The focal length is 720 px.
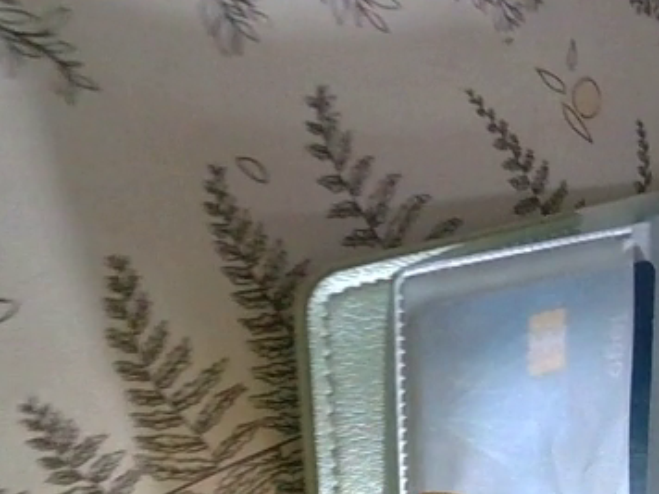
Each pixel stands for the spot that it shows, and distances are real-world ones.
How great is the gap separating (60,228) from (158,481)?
38 millimetres

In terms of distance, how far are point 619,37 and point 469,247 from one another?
57mm

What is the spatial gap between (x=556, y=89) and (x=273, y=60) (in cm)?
5.6

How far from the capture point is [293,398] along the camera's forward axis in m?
0.11

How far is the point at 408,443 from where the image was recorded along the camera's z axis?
0.365 ft

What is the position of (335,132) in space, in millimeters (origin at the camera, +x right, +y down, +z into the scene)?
(1, -17, 109)

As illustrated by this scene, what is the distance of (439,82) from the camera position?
0.383ft

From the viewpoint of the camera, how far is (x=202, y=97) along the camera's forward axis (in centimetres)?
9.8

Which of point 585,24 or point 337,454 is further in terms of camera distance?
point 585,24

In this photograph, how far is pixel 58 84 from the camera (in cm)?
8.9

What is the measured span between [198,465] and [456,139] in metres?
0.07

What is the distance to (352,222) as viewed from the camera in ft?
0.37

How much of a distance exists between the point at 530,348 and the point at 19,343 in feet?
0.26

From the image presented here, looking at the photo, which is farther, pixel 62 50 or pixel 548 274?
pixel 548 274

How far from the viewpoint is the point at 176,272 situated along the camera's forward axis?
9.9 cm

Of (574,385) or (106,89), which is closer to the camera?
(106,89)

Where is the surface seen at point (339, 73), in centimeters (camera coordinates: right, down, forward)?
(0.2, -2.6, 10.8)

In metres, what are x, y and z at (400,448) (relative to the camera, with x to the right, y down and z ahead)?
(0.011, 0.031, 0.111)

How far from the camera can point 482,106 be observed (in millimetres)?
122

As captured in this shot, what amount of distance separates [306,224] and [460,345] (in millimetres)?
31

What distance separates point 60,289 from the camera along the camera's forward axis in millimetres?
92
